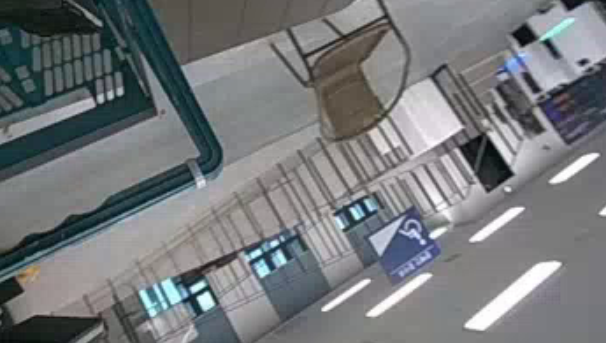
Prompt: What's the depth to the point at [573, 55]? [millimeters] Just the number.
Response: 5206

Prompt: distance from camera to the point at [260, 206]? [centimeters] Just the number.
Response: 502.4

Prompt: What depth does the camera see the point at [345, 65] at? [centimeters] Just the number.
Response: 206.3

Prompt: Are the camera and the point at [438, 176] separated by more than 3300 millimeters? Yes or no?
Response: Yes

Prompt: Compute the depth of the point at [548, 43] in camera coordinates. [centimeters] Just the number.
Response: 530.8

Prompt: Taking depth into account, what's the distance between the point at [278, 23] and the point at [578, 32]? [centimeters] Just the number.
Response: 589.6

